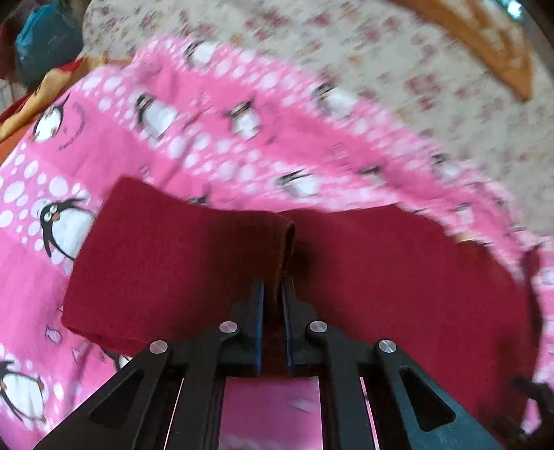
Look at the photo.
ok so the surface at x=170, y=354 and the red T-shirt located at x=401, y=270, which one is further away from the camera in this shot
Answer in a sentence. Between the red T-shirt located at x=401, y=270 and the surface at x=170, y=354, the one that lies farther from the camera is the red T-shirt located at x=401, y=270.
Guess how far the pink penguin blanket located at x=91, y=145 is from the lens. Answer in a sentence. Relative to the camera, the pink penguin blanket located at x=91, y=145 sits at a depth of 13.5 centimeters.
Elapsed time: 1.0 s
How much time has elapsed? 1.0 s
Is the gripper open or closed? Closed, or nearly so
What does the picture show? A black gripper reaches toward a dark red piece of fabric lying on a pink blanket with penguins and white dots, with floral fabric behind it.
